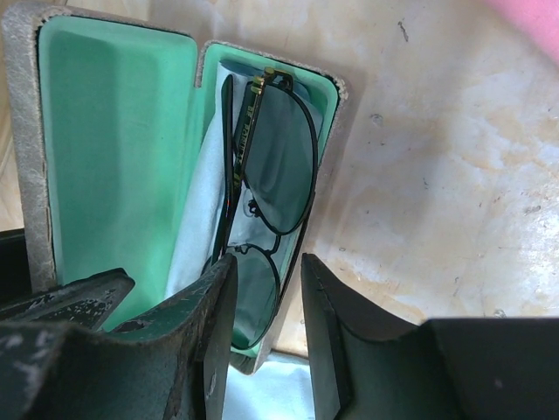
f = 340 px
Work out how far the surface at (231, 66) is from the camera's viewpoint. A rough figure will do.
It's 13 cm away.
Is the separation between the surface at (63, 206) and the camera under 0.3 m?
yep
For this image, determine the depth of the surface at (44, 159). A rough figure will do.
Its depth is about 10 cm.
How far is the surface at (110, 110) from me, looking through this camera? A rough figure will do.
Around 13 cm.
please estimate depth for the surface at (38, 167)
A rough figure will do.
Depth: 11 cm.
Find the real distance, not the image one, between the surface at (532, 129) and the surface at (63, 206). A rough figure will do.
About 16 cm apart.
